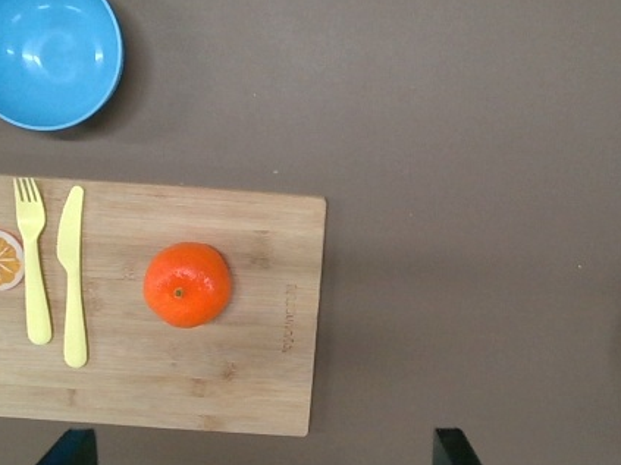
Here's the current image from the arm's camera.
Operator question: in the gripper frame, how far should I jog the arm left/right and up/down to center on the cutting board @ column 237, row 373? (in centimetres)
left: 5 centimetres, then down: 11 centimetres

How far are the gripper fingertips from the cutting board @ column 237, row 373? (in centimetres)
40 centimetres

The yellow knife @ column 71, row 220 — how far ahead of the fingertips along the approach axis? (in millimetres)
366 millimetres

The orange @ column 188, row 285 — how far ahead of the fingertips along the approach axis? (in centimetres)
32 centimetres

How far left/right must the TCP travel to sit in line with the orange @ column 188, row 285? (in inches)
left: 3 inches

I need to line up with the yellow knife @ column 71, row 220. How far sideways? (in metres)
left: 0.20 metres

